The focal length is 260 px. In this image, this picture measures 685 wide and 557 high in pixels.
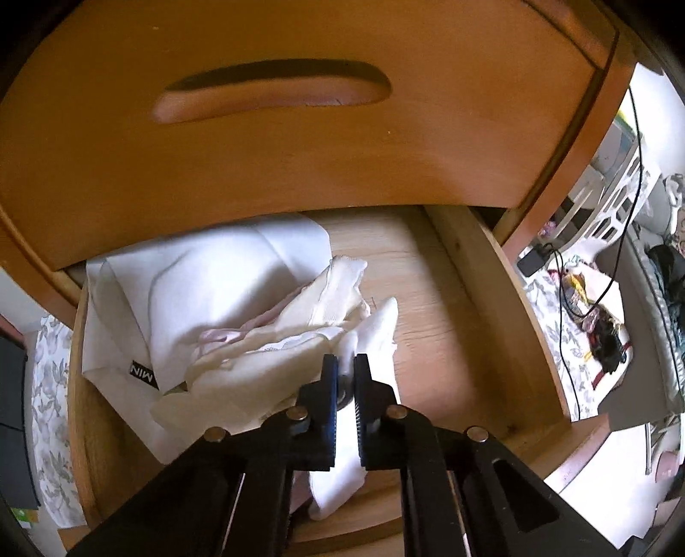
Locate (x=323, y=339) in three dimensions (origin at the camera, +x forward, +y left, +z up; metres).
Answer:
(0.128, 0.009, -0.022)

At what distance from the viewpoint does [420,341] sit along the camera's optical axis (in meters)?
0.222

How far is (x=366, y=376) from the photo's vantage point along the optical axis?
10.1 cm

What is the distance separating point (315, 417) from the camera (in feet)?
0.259

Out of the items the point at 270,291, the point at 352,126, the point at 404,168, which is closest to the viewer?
the point at 352,126

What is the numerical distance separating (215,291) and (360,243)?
15.3 centimetres

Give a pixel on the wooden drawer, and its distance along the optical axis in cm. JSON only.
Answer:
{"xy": [453, 300], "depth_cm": 24.5}

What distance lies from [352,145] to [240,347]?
0.116 m

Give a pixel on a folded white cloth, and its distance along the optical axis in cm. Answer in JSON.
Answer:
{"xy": [192, 291], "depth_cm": 16.2}

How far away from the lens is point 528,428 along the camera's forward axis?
0.165 metres

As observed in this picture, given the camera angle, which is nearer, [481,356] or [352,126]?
[352,126]

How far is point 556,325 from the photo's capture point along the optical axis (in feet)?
1.464

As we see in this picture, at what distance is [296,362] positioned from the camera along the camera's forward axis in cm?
12.0

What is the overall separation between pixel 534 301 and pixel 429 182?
50.8cm

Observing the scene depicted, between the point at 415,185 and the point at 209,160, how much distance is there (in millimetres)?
112

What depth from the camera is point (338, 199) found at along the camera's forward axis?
0.140m

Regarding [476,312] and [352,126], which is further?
[476,312]

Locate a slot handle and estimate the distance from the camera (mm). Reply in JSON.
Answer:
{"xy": [274, 92], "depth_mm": 79}

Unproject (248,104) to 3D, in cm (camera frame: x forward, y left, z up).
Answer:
(8.0, 3.7, 7.6)

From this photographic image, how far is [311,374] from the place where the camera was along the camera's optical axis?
12.2cm
